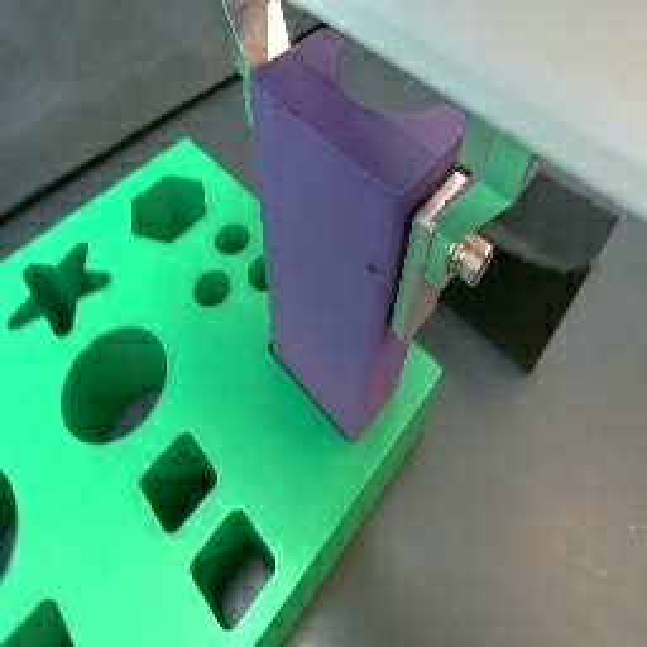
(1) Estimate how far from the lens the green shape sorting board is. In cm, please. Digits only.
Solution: 19.7
